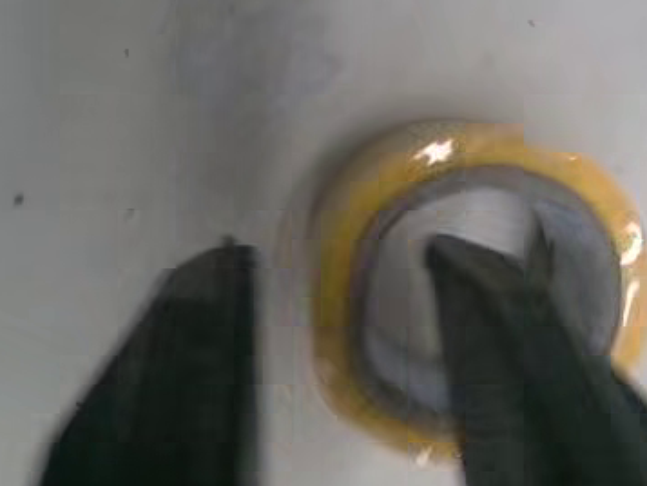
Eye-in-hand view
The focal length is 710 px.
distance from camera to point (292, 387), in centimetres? 11.3cm.
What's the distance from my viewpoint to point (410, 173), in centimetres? 9.4cm.
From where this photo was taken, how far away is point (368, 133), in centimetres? 10.7cm.
